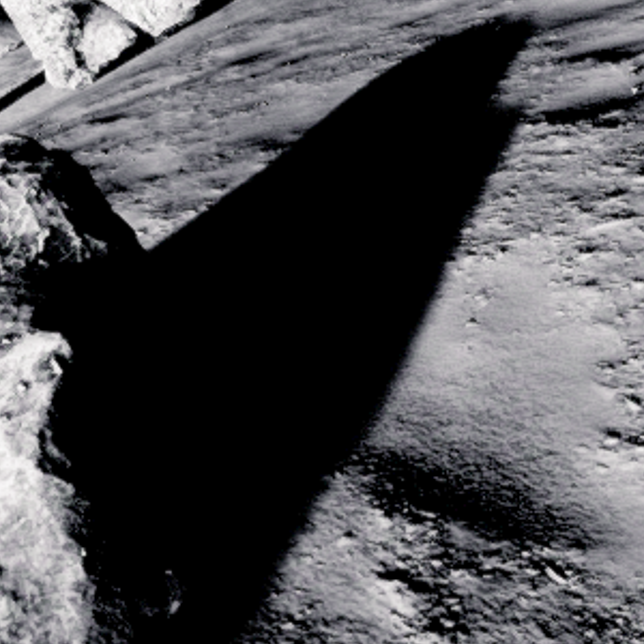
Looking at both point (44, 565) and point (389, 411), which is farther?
point (389, 411)

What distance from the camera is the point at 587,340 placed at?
271 cm

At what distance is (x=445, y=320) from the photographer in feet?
10.1

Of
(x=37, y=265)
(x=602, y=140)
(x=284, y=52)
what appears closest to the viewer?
(x=37, y=265)

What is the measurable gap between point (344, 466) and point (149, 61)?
47.6 ft

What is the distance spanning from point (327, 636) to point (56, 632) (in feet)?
2.55

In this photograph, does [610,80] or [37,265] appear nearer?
[37,265]

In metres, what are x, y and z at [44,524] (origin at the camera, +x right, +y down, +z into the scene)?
(-0.73, 0.54, 1.71)

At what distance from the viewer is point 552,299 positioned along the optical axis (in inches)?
118

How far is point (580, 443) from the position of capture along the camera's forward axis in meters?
2.30

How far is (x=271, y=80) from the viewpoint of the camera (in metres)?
7.84

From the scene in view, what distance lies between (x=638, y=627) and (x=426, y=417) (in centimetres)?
107

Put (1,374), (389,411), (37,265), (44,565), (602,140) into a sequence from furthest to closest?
(602,140) > (389,411) > (37,265) > (1,374) > (44,565)

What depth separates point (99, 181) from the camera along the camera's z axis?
261 inches

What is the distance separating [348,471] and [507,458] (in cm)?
56

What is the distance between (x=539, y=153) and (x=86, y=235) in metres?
2.75

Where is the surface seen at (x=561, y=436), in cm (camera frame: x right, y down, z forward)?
(81, 41, 234)

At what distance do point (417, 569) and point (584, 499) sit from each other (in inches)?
22.2

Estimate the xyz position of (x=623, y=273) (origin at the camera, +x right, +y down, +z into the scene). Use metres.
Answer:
(1.25, -0.17, 2.99)

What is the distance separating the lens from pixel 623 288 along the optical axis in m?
2.91

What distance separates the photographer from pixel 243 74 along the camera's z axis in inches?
337

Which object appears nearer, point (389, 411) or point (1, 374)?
point (1, 374)

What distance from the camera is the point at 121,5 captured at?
1724 cm
